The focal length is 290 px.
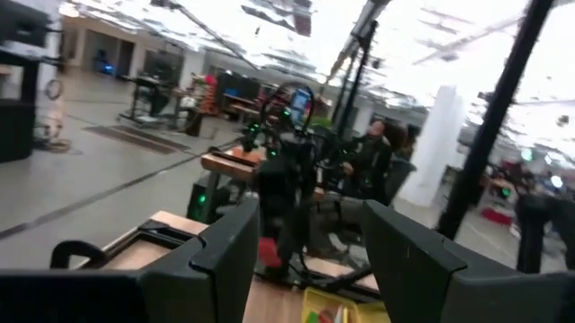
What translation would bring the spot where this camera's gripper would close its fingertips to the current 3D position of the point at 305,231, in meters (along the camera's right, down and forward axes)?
(0.014, 0.080, 0.320)

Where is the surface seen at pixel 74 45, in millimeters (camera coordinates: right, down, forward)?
(-3981, -2195, 5319)

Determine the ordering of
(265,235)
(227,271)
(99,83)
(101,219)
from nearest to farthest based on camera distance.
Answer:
(227,271) < (265,235) < (101,219) < (99,83)

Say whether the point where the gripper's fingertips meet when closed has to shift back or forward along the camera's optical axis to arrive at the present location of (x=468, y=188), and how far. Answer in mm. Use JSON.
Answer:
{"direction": "forward", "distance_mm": 556}

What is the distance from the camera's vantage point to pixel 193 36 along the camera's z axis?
208.13 inches

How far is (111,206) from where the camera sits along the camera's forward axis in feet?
8.553

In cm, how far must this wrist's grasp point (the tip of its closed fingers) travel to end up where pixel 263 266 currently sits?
69.5

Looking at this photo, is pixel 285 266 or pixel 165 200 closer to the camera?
pixel 285 266

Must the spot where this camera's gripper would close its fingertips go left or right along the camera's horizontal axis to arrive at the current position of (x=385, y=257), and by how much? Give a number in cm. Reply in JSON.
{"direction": "right", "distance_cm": 1.8}

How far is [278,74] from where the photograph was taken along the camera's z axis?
17.735ft

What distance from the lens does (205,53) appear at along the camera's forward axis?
5367mm

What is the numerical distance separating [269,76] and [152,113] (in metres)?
2.381

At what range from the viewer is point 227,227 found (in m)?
0.079

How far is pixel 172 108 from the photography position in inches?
221.25

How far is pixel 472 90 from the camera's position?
482.5cm

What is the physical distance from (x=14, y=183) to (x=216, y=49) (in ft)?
12.395

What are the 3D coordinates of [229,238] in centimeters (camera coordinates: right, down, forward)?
(-1.5, 1.9, 7.3)

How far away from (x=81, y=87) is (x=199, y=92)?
223.5 centimetres

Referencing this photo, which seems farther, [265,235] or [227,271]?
[265,235]

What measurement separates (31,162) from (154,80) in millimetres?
2971

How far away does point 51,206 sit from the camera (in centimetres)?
234.1

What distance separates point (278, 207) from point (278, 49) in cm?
531.4

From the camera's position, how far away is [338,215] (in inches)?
16.83

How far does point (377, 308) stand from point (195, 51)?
5.616m

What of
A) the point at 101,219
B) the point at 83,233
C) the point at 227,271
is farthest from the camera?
the point at 101,219

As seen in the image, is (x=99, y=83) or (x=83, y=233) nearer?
(x=83, y=233)

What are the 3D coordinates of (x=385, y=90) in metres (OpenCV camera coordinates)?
(1.727, -1.320, 5.195)
